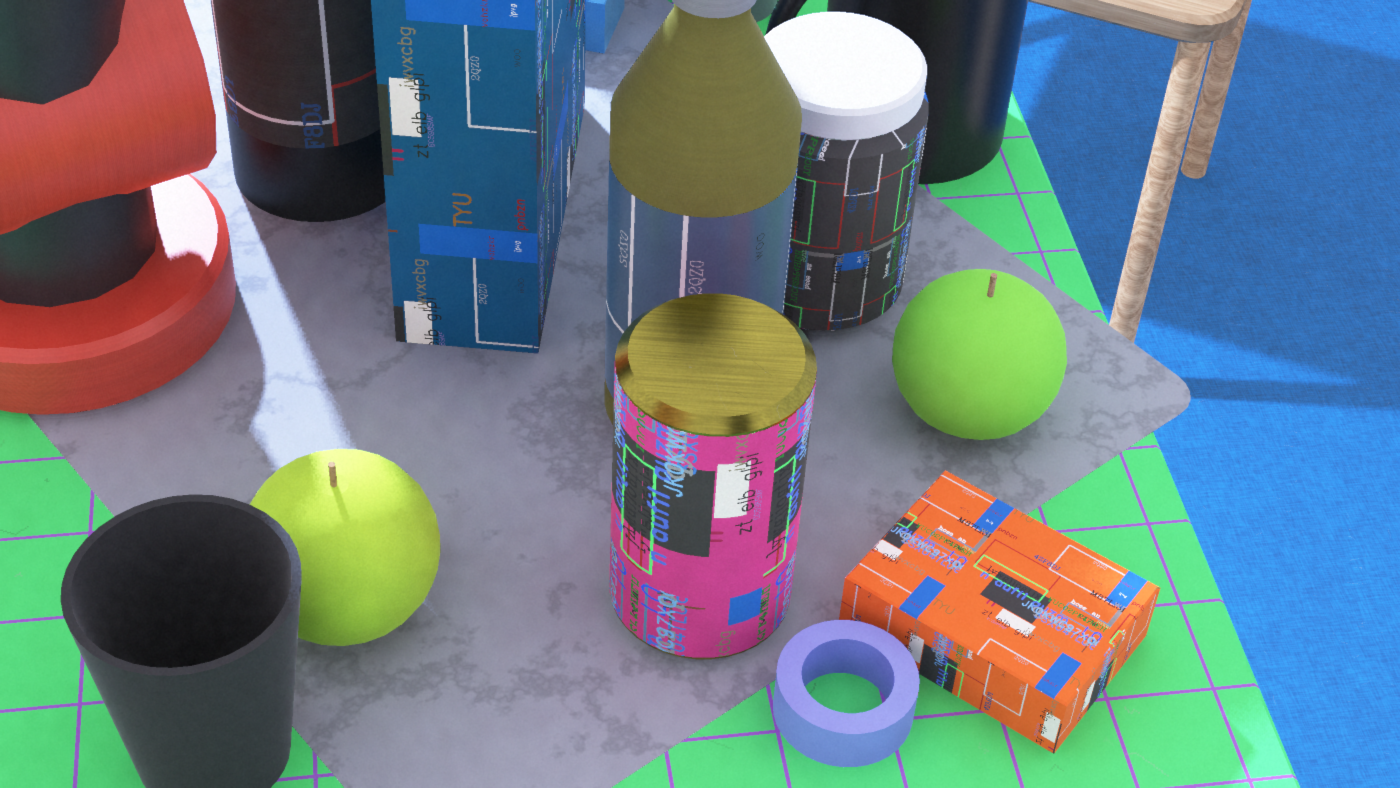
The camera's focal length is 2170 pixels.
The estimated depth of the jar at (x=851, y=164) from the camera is 82.6 cm.
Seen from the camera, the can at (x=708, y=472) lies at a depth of 69.8 cm.
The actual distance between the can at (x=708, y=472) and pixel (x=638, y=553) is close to 5.7 cm.
